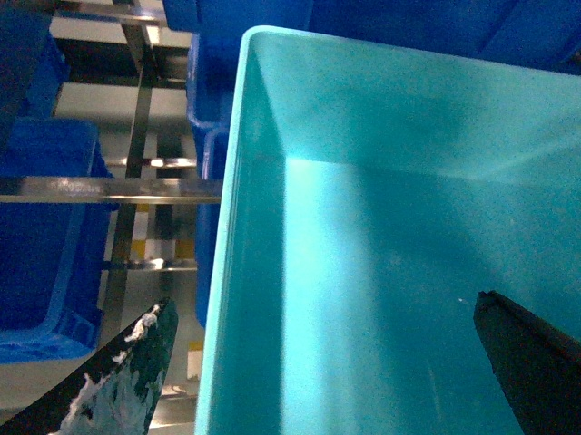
Estimate how far from the lens the spot at 428,418 is.
0.226 m
Is the spot at 298,200 less than 0.1 m from the camera? Return a boolean.
false
Is the spot at 361,110 more remote from the camera than the spot at 416,198? Return a boolean.
false
If I'm looking through this camera, how far away is the spot at 456,265?
0.265 m
Report the depth value at the spot at 393,262.
0.271 m
Depth to the spot at 258,322, please.
0.244 m
Straight-line distance, the spot at 393,262 to the spot at 298,200?
0.087 m
